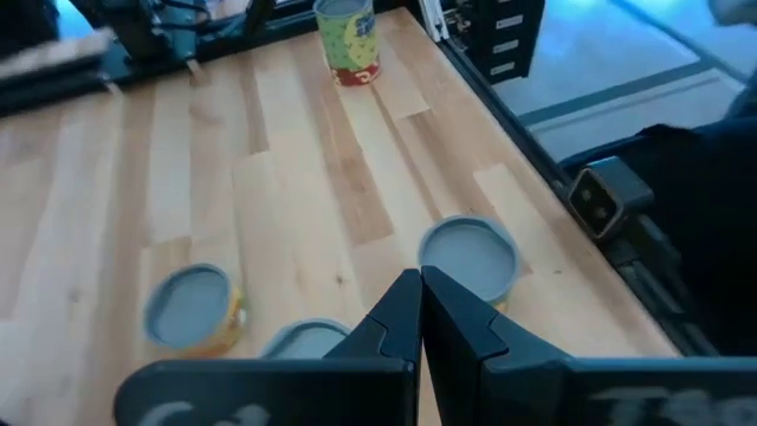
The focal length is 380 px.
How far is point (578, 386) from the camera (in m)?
0.04
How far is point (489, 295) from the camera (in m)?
0.23
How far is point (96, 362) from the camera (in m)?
0.29
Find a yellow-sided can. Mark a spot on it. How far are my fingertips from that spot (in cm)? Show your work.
Where the fingertips would meet: at (417, 283), depth ≈ 11.0 cm
Yellow-sided can: at (195, 312), depth ≈ 27.7 cm
Forward = object depth − fingertip depth = 27.7 − 11.0 = 16.7 cm
Right of the fingertips ≈ -14.5 cm
Down from the fingertips ≈ 5.1 cm
Total distance = √(forward² + right² + down²) = √(16.7² + (-14.5)² + 5.1²) = 22.7 cm
